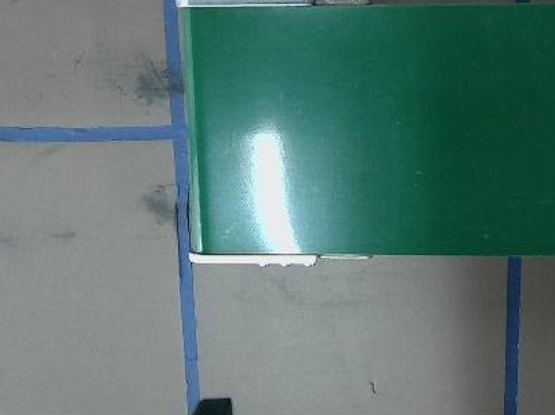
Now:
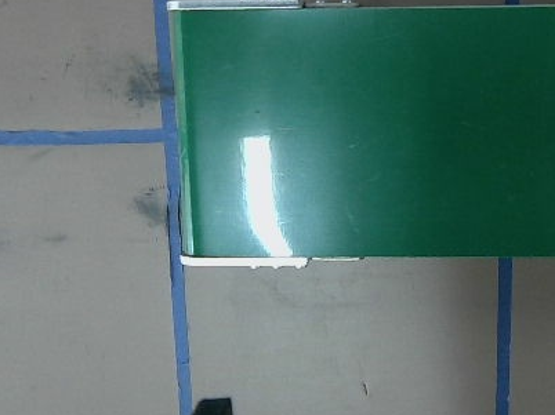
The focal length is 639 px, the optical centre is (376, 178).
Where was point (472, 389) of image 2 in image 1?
[481, 388]
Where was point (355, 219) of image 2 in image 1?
[364, 218]
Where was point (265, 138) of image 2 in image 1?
[275, 137]
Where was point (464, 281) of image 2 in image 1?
[473, 281]
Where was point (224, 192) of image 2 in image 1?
[233, 190]
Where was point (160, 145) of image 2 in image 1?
[169, 142]
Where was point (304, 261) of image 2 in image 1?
[312, 259]
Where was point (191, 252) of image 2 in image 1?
[199, 250]
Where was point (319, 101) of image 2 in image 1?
[329, 99]
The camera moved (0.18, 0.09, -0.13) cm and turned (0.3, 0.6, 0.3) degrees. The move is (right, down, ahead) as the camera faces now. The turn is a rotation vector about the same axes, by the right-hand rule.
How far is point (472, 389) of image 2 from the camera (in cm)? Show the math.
Match in image 1: (481, 388)
Lens distortion: small
With the camera's turn undone = (481, 388) rotated by (-0.3, -0.6, -0.3) degrees = (475, 391)
Parallax in x = 475 - 472 = 3 px, too small to triangulate
Estimated depth ~ 48.0 cm
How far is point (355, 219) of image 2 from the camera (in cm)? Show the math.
Match in image 1: (364, 218)
Lens distortion: small
With the camera's turn undone = (364, 218) rotated by (-0.3, -0.6, -0.3) degrees = (358, 221)
Parallax in x = 358 - 355 = 3 px, too small to triangulate
Estimated depth ~ 39.3 cm
